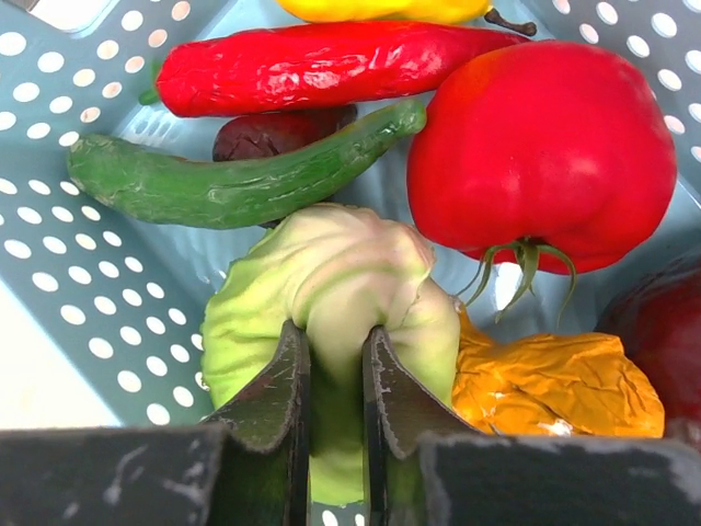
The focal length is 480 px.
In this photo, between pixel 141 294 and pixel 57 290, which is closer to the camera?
pixel 57 290

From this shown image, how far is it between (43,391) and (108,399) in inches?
5.30

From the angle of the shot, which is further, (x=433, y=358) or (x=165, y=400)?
(x=165, y=400)

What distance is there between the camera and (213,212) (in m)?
0.167

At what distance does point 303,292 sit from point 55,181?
14.0cm

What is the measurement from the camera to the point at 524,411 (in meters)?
0.145

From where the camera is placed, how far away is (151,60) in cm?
20.2

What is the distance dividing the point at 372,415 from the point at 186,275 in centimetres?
16.7

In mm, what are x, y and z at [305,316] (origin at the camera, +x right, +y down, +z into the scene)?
(-12, 15, 131)

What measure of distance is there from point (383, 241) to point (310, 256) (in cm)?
2.2

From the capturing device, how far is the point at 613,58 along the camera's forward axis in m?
0.133

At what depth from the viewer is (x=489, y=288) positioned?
0.201m

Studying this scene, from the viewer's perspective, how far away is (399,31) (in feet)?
0.541

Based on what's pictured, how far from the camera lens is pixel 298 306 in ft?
0.434

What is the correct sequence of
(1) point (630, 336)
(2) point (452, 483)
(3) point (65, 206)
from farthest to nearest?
(3) point (65, 206), (1) point (630, 336), (2) point (452, 483)

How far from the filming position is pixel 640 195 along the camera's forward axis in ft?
0.421

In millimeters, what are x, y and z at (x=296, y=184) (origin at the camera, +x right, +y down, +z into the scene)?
(-18, -25, 155)

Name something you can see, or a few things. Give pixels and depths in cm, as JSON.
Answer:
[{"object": "red tomato", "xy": [539, 153], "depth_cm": 12.3}, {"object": "light-blue basket", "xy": [23, 197], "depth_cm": 18.1}]
